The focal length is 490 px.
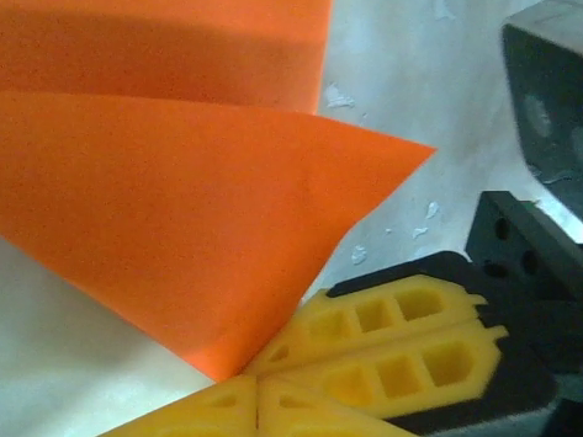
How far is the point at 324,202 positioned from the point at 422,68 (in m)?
0.073

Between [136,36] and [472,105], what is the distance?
0.476 ft

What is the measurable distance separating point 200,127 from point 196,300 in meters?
0.038

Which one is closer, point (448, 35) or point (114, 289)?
point (114, 289)

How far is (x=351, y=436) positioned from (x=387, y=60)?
101 mm

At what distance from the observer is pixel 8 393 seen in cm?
8.0

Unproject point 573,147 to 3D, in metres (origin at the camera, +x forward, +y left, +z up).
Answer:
(0.101, -0.056, 0.014)

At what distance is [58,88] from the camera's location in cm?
7.1

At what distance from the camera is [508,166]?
0.240 metres

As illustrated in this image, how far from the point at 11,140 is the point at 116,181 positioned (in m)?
0.016

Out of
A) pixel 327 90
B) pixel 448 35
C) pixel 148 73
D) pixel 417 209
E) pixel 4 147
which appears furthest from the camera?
pixel 417 209

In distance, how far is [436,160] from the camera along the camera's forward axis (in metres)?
0.179

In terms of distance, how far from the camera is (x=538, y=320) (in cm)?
11.1

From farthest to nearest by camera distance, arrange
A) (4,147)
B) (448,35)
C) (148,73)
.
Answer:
(448,35)
(148,73)
(4,147)

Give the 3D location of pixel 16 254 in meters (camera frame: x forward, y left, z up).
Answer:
(0.074, 0.044, -0.006)

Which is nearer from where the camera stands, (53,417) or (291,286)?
(53,417)

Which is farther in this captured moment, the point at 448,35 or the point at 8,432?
the point at 448,35

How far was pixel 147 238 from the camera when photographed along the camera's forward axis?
8.2 centimetres

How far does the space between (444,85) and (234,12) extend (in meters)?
0.097

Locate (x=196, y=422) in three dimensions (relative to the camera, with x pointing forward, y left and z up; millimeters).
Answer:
(71, 14, -31)

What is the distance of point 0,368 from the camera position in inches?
3.05

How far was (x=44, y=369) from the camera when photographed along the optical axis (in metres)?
0.084

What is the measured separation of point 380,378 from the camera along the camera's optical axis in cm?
11.1
